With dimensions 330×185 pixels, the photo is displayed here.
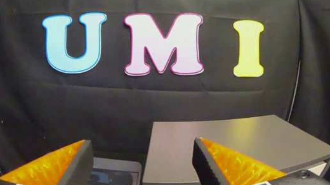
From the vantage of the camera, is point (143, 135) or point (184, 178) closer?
point (184, 178)

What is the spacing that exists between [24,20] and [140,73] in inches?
27.33

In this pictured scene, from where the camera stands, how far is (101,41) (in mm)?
882

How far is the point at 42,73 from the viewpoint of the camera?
0.894 m

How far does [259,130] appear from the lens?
0.487 meters

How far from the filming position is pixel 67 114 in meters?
0.940

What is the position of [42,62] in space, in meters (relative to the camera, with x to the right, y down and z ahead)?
(-0.600, -0.151, 0.884)

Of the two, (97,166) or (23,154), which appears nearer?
(97,166)

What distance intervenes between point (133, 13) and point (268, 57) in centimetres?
69.7

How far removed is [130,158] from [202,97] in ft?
1.615

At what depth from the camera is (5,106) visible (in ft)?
3.005

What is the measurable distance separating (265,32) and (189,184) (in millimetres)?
912

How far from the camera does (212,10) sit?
876mm

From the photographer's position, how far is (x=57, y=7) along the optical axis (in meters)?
0.833

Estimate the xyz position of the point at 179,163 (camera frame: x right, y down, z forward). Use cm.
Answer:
(2.8, 14.5, 34.8)

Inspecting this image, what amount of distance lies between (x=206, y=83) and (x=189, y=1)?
443mm

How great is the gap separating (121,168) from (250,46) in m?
0.816

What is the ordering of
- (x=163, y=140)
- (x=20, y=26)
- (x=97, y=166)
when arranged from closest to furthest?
(x=163, y=140) < (x=97, y=166) < (x=20, y=26)

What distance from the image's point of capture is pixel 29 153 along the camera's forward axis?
97.8 centimetres

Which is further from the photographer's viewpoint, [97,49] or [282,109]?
[282,109]

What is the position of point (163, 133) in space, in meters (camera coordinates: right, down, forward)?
(-0.001, 0.116, 0.504)

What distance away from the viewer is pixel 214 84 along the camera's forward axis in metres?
0.945

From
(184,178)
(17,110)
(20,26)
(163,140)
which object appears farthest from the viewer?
(17,110)
